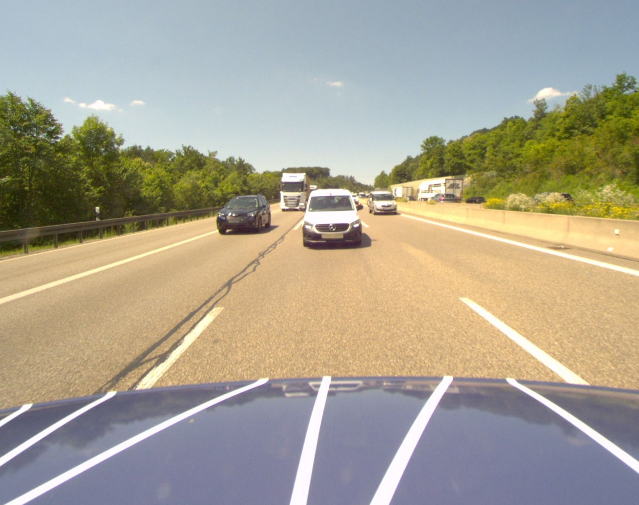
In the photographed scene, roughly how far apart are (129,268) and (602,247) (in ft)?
37.4

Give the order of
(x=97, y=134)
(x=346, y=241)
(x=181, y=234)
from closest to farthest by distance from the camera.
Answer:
1. (x=346, y=241)
2. (x=181, y=234)
3. (x=97, y=134)

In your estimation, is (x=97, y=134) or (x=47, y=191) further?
(x=97, y=134)

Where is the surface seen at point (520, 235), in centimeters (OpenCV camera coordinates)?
(667, -62, 1177)

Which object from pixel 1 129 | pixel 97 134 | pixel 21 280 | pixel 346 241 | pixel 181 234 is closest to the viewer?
pixel 21 280

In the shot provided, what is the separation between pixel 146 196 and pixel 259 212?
70.0ft

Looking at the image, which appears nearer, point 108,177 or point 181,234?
point 181,234

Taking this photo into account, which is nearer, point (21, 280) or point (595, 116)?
point (21, 280)

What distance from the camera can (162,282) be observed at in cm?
765

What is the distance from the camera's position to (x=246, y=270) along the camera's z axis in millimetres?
8487

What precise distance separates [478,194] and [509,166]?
792 cm

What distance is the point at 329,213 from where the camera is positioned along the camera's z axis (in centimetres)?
1185

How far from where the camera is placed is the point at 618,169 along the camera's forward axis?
40124 mm

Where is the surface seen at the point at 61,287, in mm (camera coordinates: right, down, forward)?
(-5134, 638, 7470)

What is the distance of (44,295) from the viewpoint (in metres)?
6.94

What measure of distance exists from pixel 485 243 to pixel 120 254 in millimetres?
11576

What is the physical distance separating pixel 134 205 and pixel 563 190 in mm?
52547

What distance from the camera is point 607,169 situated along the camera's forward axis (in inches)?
1682

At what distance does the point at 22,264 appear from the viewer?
10.3m

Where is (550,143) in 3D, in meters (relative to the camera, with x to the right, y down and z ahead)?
(38.53, -18.26, 56.70)

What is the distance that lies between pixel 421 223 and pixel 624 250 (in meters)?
11.4

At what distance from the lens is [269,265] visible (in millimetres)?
8979

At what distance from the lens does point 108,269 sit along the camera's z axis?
9181 mm
